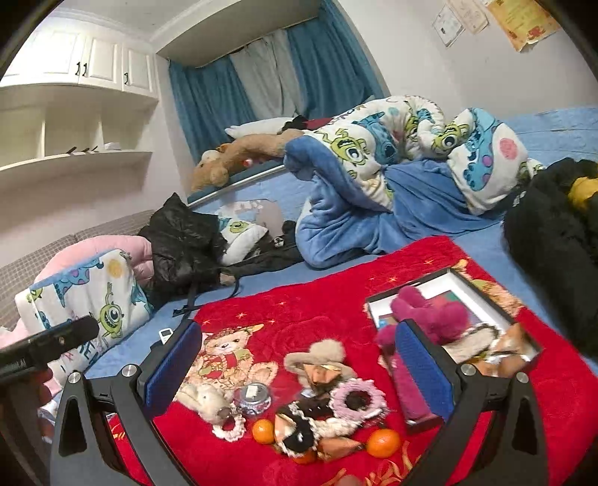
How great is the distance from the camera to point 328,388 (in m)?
0.281

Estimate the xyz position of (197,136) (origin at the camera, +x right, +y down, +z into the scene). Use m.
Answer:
(-0.848, -0.988, 1.623)

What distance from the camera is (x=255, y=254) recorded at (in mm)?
1307

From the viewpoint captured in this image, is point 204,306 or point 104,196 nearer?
point 204,306

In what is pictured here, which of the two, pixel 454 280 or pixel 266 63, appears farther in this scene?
pixel 266 63

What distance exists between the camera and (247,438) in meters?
0.258

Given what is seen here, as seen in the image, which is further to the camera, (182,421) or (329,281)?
(329,281)

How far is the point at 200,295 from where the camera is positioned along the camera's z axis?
1025mm

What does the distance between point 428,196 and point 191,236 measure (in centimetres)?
115.8

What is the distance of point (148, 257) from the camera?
1.065 m

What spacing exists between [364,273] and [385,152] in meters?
0.565

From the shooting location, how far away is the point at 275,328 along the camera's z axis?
22.20 inches

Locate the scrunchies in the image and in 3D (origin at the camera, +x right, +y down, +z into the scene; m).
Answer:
[359,400], at (0.081, 0.195, 0.253)

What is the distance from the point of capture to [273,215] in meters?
1.391

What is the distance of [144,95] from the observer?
108.9 centimetres

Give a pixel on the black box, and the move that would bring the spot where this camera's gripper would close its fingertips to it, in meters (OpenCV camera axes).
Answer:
(449,295), offset (0.313, 0.051, 0.270)

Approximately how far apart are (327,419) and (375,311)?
0.270 m

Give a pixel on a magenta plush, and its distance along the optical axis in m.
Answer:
(430, 310), 0.279 m

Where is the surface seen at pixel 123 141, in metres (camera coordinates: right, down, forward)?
(-1.402, -0.897, 1.282)

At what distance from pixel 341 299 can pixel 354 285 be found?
0.221 feet
